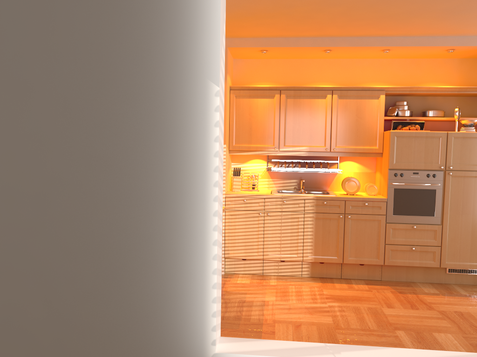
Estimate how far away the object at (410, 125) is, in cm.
467.9
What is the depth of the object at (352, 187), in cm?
481.6
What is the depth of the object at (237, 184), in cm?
497.0
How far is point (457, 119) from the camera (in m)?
4.607
